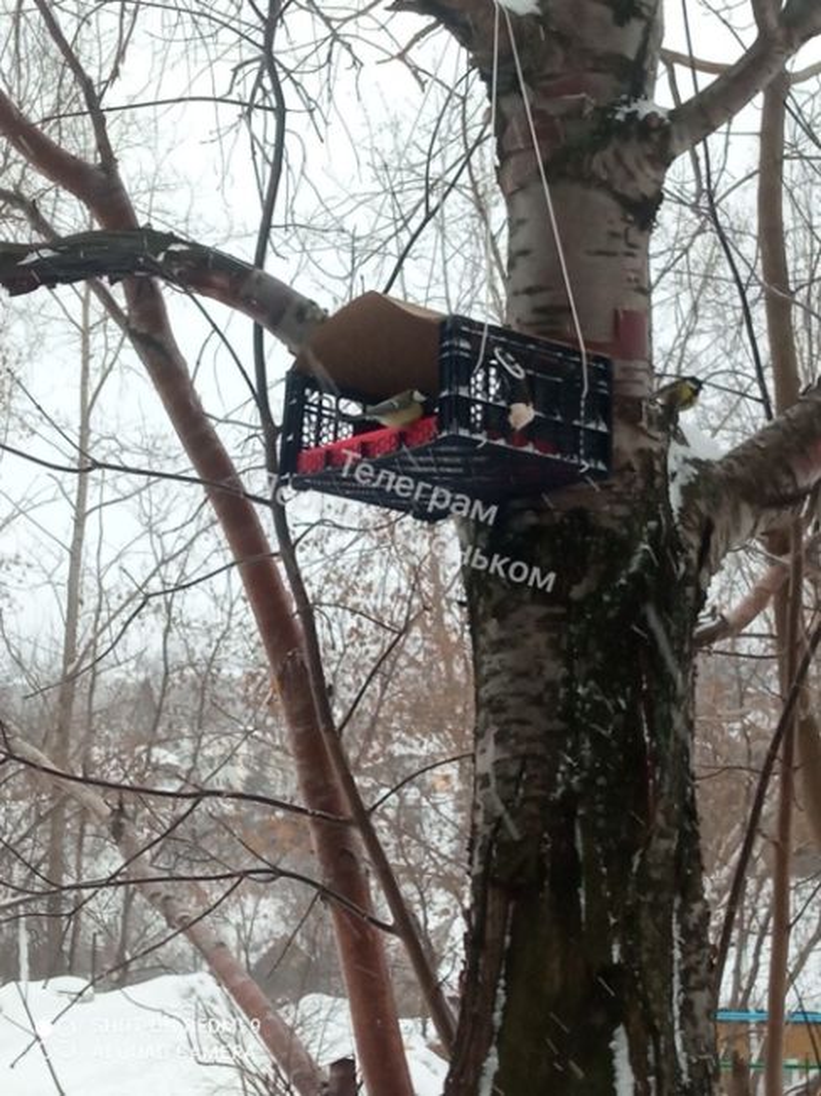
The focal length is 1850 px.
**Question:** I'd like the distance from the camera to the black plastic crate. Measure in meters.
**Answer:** 2.59 m

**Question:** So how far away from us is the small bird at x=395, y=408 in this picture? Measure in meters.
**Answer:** 2.78 m

